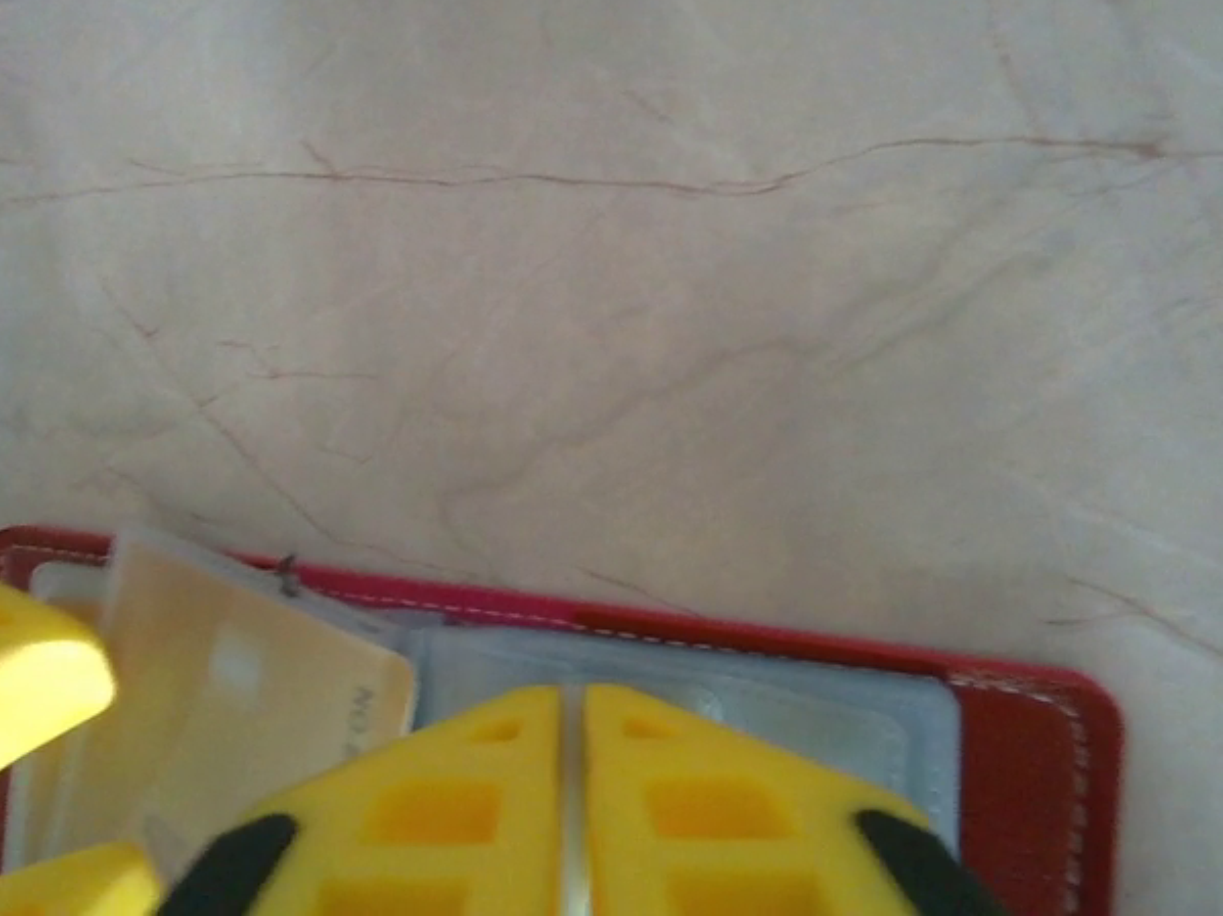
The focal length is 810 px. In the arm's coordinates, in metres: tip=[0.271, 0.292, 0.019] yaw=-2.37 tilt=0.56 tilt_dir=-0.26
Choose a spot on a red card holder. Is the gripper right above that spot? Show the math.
Red card holder: at (1044, 726)
Spot straight below the gripper: (592, 707)
Gap right in the image ~ 0.050 m
Gap up in the image ~ 0.003 m
Image right, in the arm's axes = (cos(yaw), sin(yaw)) = (cos(-2.37), sin(-2.37)) = (-0.717, -0.697)
Image up, in the arm's axes = (-sin(yaw), cos(yaw)) = (0.697, -0.717)
Move = gap right * image right + gap up * image up = 0.050 * (-0.717, -0.697) + 0.003 * (0.697, -0.717) = (-0.034, -0.037) m
Target = tip + move = (0.271, 0.292) + (-0.034, -0.037) = (0.237, 0.255) m
Distance to move = sqrt((-0.034)**2 + (-0.037)**2) = 0.050 m
Lined up (within 0.02 m)? 0.050 >= 0.02, so no
